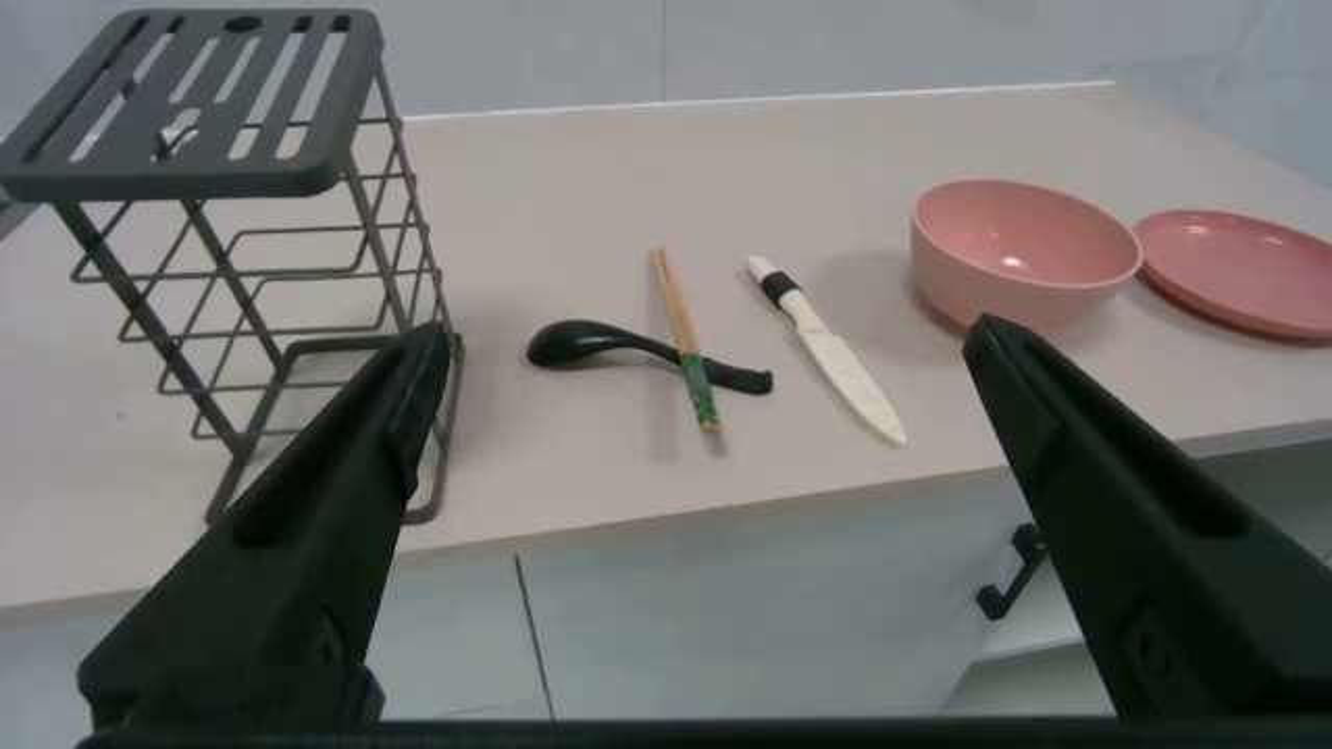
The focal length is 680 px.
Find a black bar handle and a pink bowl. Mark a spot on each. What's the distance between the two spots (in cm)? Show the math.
Black bar handle: at (995, 602), depth ≈ 53.3 cm
Pink bowl: at (1025, 256), depth ≈ 52.9 cm
Difference across the image ≈ 27.1 cm
Depth difference = 53.3 − 52.9 = 0.4 cm
Total distance = √(difference across the image² + depth difference²) = √(27.1² + 0.4²) = 27.1 cm
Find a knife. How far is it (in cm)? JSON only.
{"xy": [839, 365], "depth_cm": 45.5}
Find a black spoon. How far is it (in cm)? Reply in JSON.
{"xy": [571, 340], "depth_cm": 45.2}
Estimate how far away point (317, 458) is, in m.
0.093
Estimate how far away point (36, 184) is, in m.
0.237
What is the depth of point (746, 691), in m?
0.588
